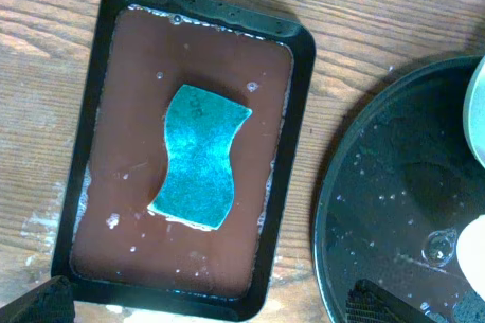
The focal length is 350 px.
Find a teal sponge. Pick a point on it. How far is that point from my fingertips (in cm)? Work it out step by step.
Where the fingertips would meet: pixel (207, 297), depth ≈ 9.5 cm
Teal sponge: pixel (200, 157), depth ≈ 30.0 cm
Forward = object depth - fingertip depth = 30.0 - 9.5 = 20.5 cm
Right of the fingertips ≈ -0.8 cm
Down from the fingertips ≈ -4.9 cm
Straight-line distance = sqrt(forward^2 + right^2 + down^2) = sqrt(20.5^2 + (-0.8)^2 + (-4.9)^2) = 21.1 cm
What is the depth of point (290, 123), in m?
0.326
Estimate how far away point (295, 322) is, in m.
0.356
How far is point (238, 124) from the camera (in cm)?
30.9
